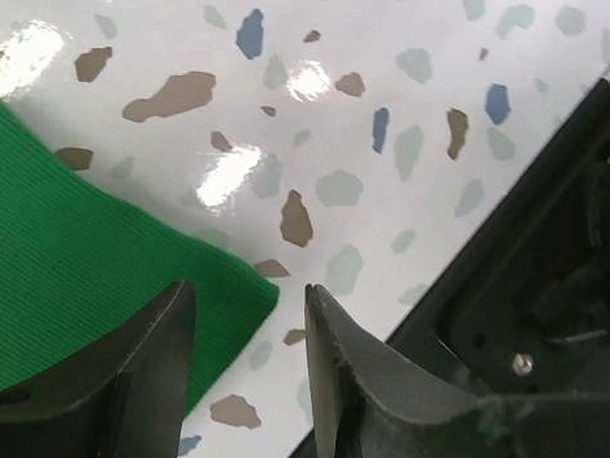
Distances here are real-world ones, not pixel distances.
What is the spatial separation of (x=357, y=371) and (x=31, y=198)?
0.115 metres

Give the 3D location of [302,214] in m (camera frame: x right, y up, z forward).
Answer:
(-0.001, 0.006, 0.183)

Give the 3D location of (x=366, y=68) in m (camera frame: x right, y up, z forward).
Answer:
(0.022, 0.058, 0.182)

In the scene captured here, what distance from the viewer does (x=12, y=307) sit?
0.496ft

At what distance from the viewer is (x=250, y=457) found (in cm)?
19.3

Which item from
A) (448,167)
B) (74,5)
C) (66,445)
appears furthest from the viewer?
(448,167)

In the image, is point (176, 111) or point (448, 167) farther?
point (448, 167)

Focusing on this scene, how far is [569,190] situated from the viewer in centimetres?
21.1

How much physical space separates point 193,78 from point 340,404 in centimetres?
11.9

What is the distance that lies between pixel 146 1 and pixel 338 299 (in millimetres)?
123

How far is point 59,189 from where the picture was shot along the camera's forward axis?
0.491 feet

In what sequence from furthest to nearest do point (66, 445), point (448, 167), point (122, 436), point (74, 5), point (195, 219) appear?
1. point (448, 167)
2. point (195, 219)
3. point (74, 5)
4. point (122, 436)
5. point (66, 445)

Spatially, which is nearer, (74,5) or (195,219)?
(74,5)

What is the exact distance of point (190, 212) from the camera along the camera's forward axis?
16.9 cm

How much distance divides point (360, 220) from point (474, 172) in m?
0.053

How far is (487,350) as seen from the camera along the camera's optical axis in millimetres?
210

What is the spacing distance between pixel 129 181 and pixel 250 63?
5.6 cm

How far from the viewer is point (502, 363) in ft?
0.700

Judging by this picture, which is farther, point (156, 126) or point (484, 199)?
point (484, 199)

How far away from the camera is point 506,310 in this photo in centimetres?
20.9

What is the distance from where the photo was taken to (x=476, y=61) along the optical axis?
199 millimetres

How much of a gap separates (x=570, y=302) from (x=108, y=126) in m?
0.193

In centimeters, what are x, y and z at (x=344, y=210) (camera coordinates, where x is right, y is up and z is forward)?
(1.4, 0.7, 18.9)
